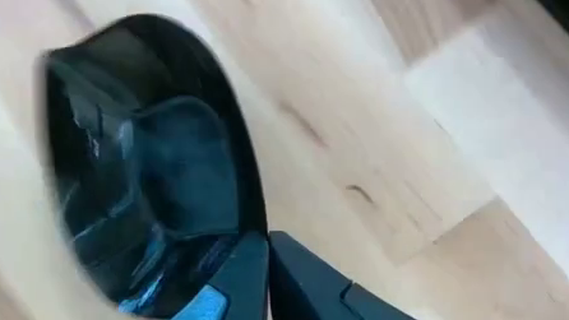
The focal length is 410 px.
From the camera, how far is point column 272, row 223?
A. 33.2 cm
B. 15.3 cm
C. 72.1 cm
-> B
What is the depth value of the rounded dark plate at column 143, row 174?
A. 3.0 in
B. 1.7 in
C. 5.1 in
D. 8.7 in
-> C
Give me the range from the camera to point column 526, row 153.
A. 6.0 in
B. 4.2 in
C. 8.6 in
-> A
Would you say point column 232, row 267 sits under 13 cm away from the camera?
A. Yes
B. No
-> A
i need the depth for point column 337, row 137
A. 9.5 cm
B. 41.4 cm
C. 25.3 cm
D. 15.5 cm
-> D
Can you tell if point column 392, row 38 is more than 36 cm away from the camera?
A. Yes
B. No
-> B
